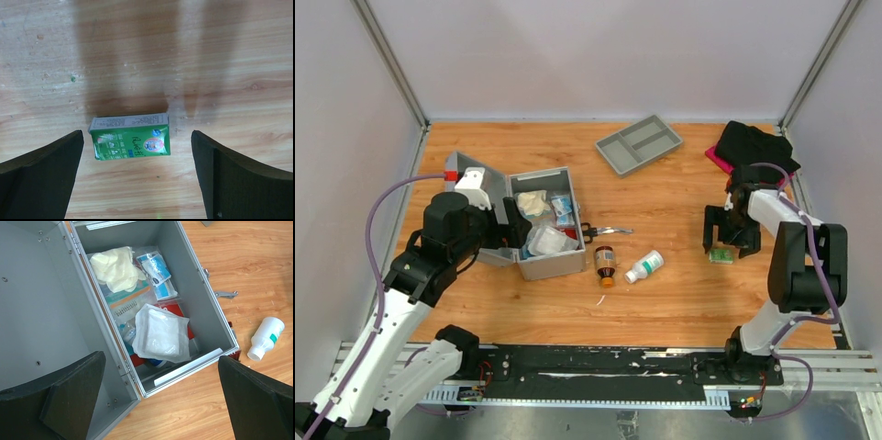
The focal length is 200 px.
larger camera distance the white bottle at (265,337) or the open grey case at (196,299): the white bottle
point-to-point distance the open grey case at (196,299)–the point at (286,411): 28.4cm
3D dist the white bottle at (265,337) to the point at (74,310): 36.2cm
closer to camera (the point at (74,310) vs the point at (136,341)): the point at (74,310)
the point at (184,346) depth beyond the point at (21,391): 27.6cm
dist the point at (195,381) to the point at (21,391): 34.7cm
